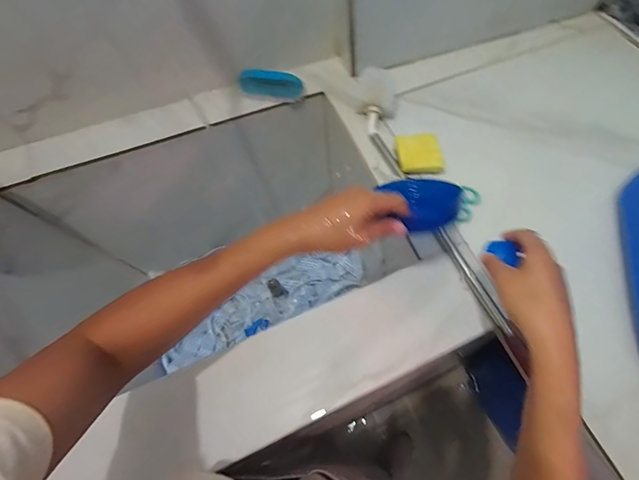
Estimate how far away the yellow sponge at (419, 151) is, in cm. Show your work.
Edge pixels: (396, 153), (442, 153)
Physical size parallel to the image plane: about 8.2 cm
Apparent size = 442 - 396 = 46 px
Focal length: about 350 px
Distance from the camera = focal length * physical size / apparent size = 350 * 8.2 / 46 = 62.4 cm
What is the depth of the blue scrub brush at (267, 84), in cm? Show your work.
Edge pixels: (237, 79), (304, 88)
Physical size parallel to the image plane: about 13.1 cm
Apparent size = sqrt((304 - 237)^2 + (88 - 79)^2) = 68 px
Distance from the camera = focal length * physical size / apparent size = 350 * 13.1 / 68 = 67.4 cm
